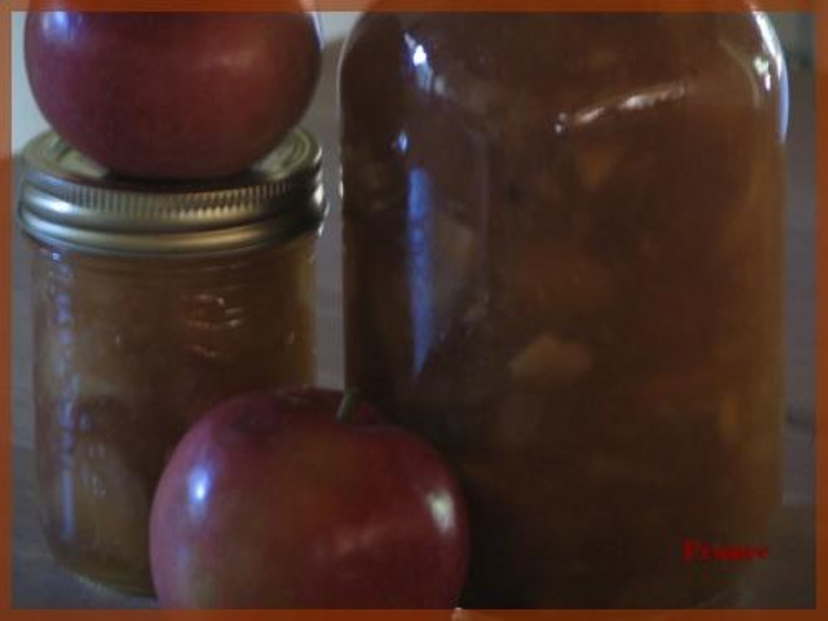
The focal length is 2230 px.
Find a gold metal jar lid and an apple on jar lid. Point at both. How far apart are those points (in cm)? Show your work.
Gold metal jar lid: pixel (171, 206), depth ≈ 53.5 cm
Apple on jar lid: pixel (174, 86), depth ≈ 51.8 cm
Gap in the image plane ≈ 2.7 cm
Depth gap = 53.5 − 51.8 = 1.7 cm
Total distance = √(gap in the image plane² + depth gap²) = √(2.7² + 1.7²) = 3.2 cm
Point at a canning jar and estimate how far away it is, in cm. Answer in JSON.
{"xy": [575, 284], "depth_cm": 52.0}
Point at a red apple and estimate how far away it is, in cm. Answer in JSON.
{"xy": [307, 512], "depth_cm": 49.2}
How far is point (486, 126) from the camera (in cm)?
51.5
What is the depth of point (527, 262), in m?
0.52
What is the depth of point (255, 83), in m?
0.53
